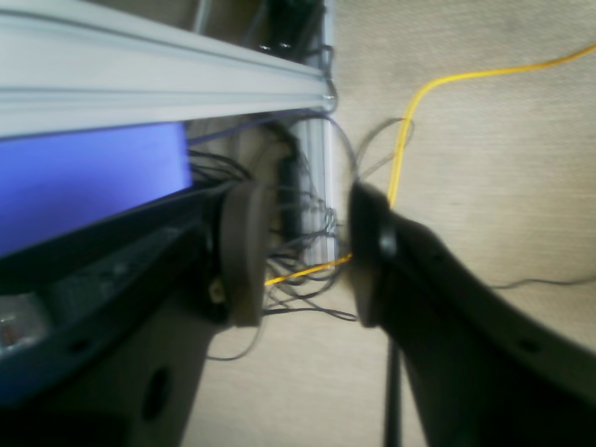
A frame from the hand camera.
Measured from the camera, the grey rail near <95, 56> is 154 millimeters away.
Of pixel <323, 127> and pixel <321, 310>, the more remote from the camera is pixel <321, 310>.
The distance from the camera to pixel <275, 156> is 631 millimeters.
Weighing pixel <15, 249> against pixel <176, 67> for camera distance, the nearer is pixel <15, 249>.
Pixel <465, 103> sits 523 millimeters from the camera.
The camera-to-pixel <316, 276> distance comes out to 675 millimeters.
